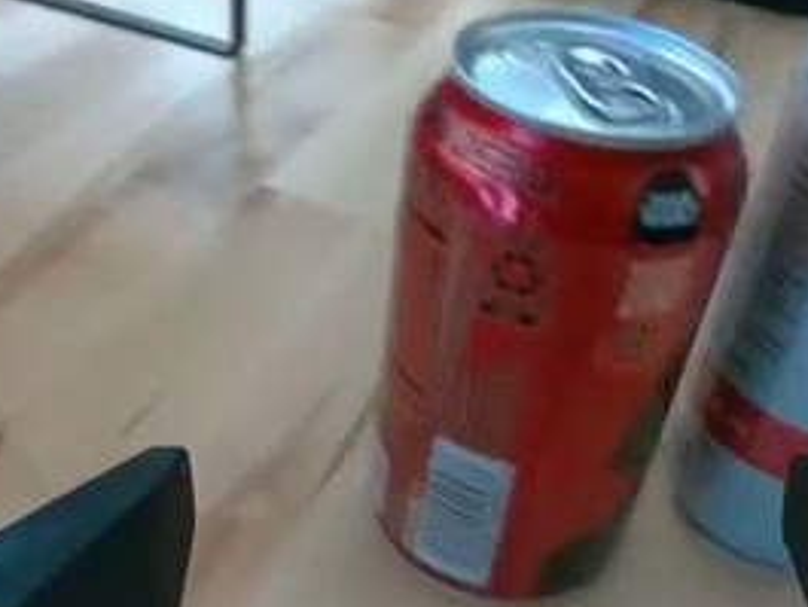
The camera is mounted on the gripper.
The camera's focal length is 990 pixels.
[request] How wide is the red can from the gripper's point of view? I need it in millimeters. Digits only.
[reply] 59
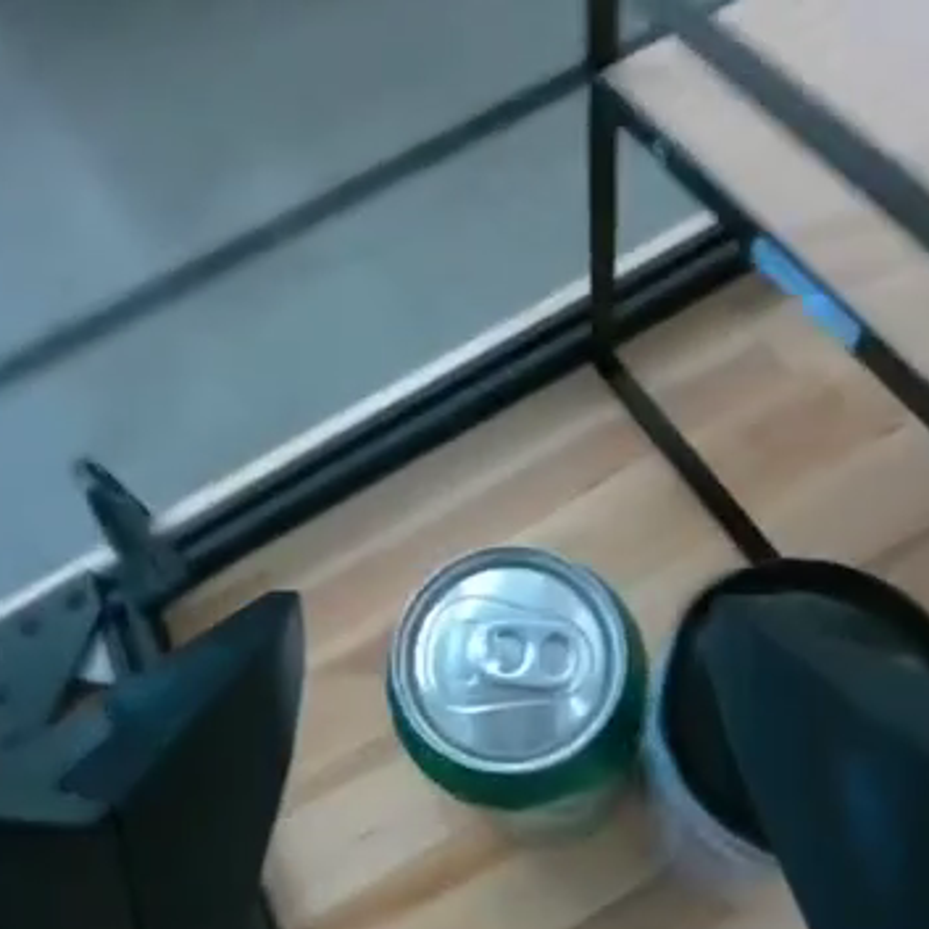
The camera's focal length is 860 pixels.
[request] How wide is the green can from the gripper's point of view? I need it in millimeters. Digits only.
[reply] 62
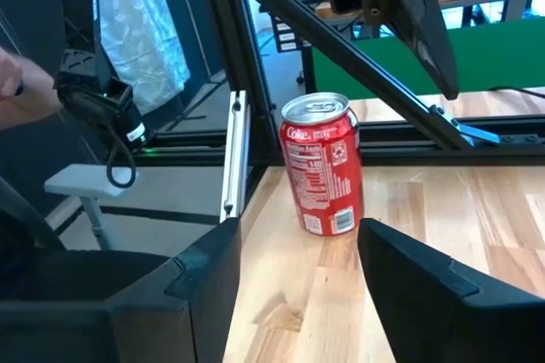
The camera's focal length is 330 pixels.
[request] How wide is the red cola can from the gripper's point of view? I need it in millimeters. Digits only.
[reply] 61
